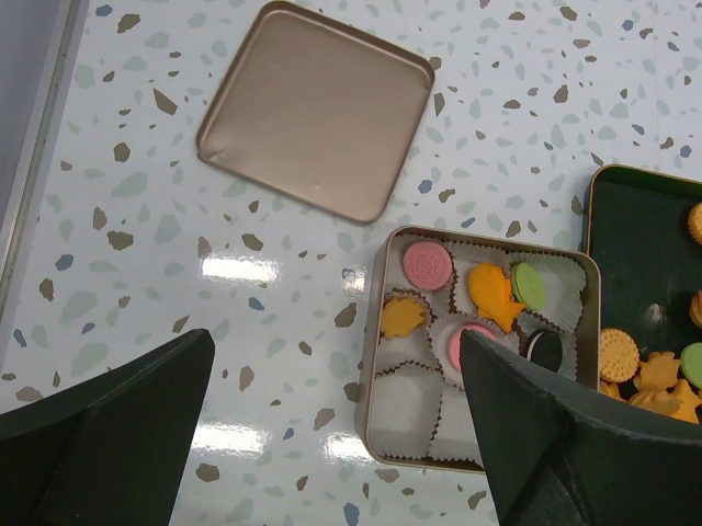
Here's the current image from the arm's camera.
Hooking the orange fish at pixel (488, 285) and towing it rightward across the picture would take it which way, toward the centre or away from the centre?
away from the centre

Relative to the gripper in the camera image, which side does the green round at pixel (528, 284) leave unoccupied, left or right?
left

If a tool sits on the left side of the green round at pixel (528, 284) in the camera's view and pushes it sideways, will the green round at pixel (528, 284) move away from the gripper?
yes

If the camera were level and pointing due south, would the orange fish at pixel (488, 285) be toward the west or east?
west

